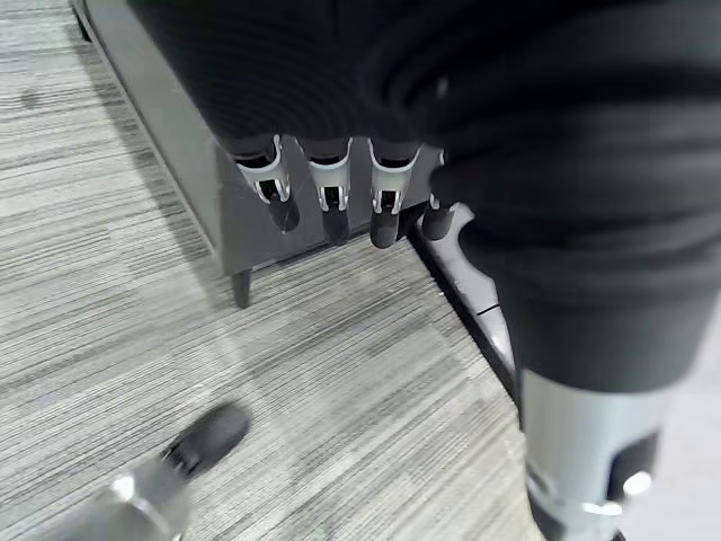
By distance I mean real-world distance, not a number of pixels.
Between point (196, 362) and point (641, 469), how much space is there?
0.535 meters

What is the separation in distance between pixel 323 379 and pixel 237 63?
54.6cm

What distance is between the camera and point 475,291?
2.626 feet

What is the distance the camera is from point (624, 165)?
53 millimetres

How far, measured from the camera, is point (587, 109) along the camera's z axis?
0.051 metres

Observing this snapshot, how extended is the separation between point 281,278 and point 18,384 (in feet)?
1.193

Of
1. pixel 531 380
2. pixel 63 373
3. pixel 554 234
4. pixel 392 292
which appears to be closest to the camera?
pixel 554 234

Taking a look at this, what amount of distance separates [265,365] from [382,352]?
0.677 feet

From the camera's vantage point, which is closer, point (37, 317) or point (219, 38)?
point (219, 38)

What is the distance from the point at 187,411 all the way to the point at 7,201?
1.295 ft

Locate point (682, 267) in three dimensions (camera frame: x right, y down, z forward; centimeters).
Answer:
(5.4, -0.4, 6.0)

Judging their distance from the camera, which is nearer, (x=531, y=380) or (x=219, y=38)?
(x=219, y=38)

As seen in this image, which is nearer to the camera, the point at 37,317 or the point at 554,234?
the point at 554,234

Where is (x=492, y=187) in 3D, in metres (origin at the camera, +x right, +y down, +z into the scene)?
(0.024, -0.020, 0.067)

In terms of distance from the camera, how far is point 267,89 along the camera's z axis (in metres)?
0.073

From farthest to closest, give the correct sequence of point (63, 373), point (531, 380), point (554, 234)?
point (63, 373)
point (531, 380)
point (554, 234)

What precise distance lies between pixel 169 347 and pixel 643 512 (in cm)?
85.5

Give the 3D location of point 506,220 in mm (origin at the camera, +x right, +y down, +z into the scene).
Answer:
(27, -14, 69)

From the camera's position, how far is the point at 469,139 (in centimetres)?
6.6

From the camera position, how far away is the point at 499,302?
0.282 ft

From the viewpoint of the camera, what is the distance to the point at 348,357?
0.609m

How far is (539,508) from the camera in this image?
0.097 meters

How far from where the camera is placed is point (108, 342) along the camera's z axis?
48.1 cm
